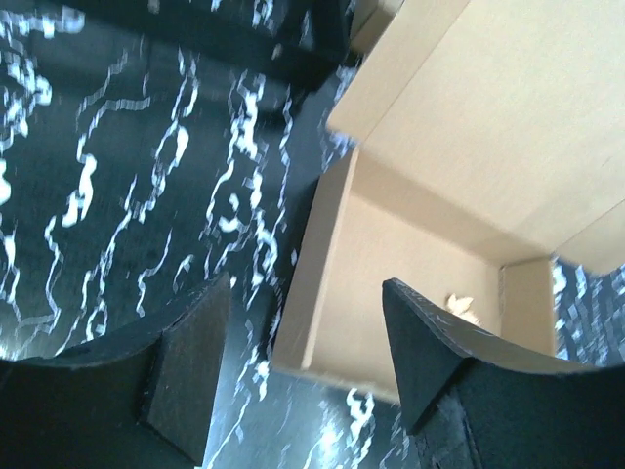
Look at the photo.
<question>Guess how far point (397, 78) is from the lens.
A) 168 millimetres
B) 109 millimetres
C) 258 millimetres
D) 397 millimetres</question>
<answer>C)</answer>
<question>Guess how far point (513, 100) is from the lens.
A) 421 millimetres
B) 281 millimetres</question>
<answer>B)</answer>
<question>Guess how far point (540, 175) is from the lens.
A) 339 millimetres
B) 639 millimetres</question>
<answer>A)</answer>
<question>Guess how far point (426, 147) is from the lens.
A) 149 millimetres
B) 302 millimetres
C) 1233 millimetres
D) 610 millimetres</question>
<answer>B)</answer>
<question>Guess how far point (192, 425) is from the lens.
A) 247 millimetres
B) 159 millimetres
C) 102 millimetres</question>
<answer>C)</answer>
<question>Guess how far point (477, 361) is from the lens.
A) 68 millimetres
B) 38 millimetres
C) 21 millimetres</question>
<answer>A)</answer>
